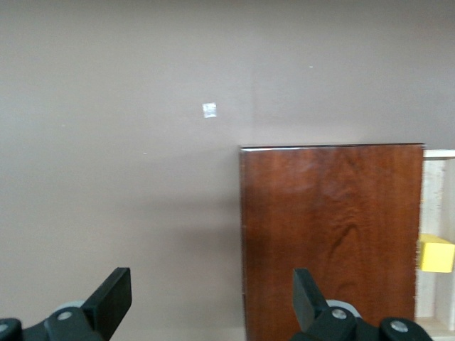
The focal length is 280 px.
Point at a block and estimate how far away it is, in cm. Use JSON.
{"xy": [436, 254], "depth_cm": 44.3}
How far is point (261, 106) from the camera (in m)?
0.581
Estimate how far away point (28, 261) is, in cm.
61.9
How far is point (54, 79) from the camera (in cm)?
57.3
